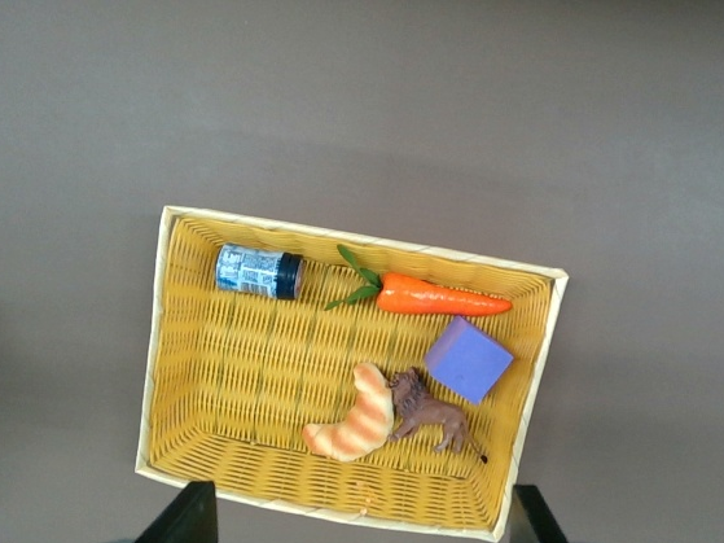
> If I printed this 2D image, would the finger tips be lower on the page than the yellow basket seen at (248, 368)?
yes
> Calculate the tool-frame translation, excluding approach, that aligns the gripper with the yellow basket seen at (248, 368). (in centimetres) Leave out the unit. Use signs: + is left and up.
15.6, -4.7
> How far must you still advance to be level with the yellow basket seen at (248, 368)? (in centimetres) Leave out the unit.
39.0
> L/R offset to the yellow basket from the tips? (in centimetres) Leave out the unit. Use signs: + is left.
15.6
